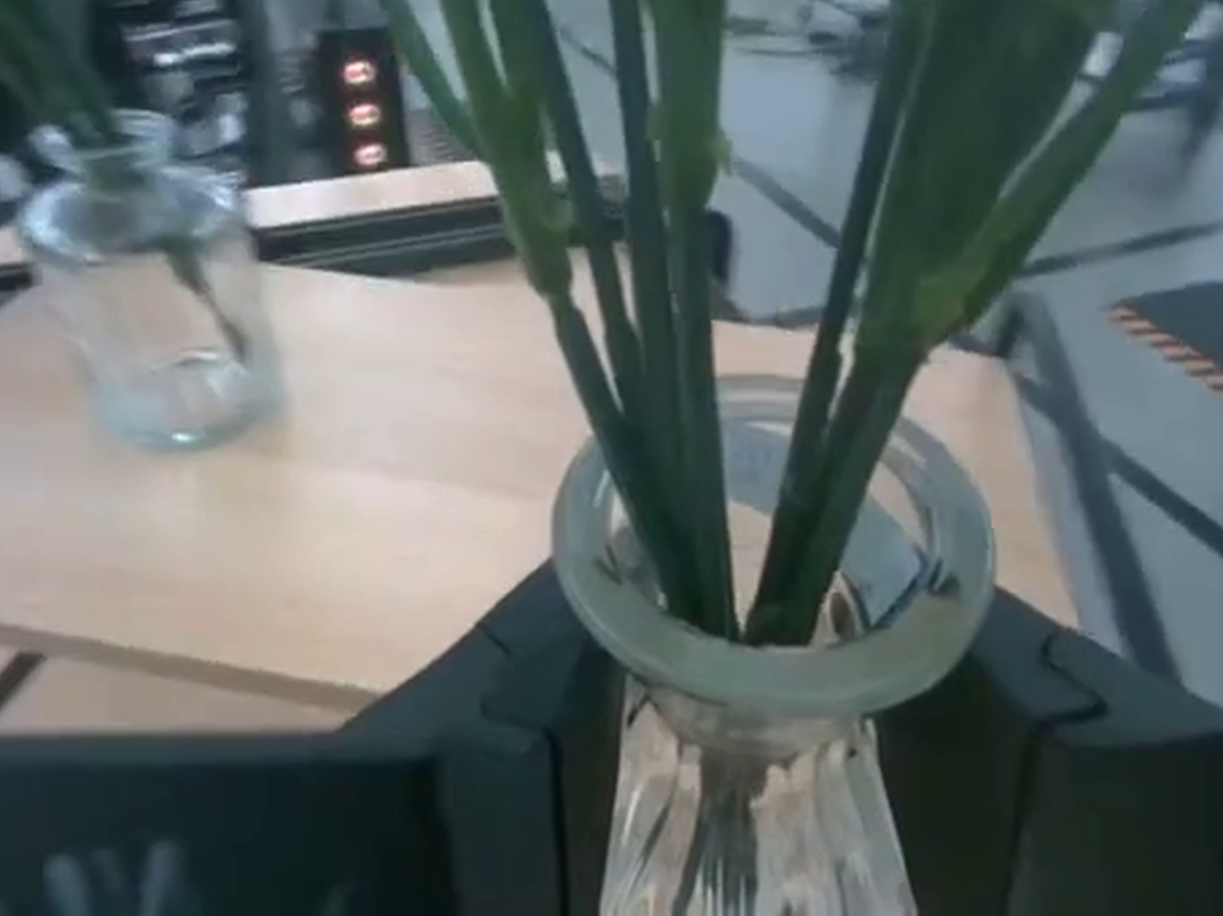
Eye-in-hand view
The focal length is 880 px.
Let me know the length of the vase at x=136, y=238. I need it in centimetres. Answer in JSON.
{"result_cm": 9.6}
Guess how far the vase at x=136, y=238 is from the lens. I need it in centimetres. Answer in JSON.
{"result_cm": 25.8}
